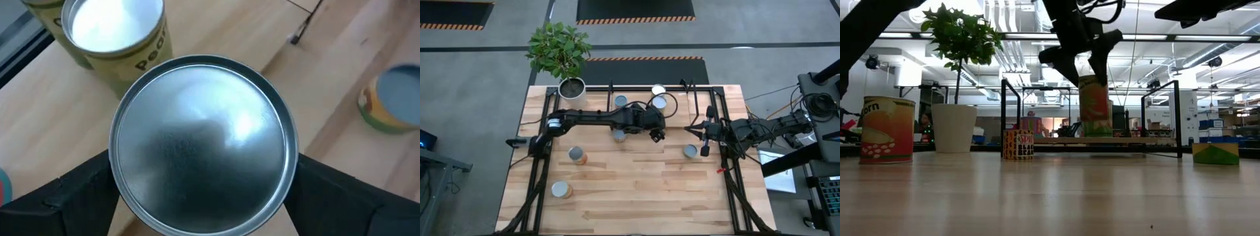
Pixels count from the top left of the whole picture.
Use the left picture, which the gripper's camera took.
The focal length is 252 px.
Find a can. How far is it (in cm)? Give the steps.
Location: (202, 146)
Edge pixels: (115, 114), (291, 184)
Size in the image = sqrt((291 - 115)^2 + (184 - 114)^2) = 189 px
Actual size ≈ 6.5 cm
Depth = focal length * actual size / size in the image = 252 * 6.5 / 189 = 8.7 cm
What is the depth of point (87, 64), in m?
0.249
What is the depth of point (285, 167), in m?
0.089
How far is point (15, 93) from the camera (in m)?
0.257
